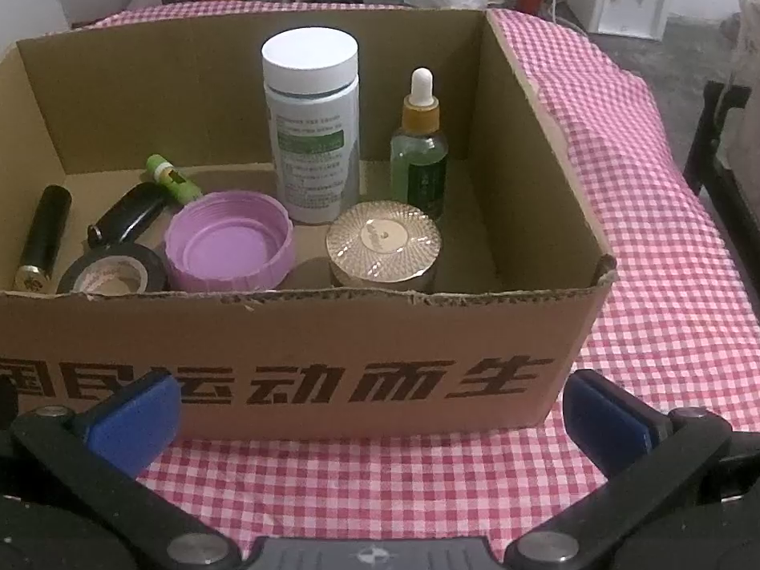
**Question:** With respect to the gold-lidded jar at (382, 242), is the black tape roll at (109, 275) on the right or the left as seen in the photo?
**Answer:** Left.

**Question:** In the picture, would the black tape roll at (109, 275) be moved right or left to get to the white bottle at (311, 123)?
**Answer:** Right.

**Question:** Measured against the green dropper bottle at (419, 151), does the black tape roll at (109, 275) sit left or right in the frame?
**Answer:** Left.

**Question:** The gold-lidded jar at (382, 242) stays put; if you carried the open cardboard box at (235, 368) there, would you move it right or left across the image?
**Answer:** Right.

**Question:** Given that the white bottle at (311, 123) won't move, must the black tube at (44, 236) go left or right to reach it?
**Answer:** Right.

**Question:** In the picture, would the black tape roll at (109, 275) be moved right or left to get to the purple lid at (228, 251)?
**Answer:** Right.

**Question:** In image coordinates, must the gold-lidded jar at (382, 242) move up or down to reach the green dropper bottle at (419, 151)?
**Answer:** Up.

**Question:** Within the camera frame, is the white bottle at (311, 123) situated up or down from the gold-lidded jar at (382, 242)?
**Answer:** Up.

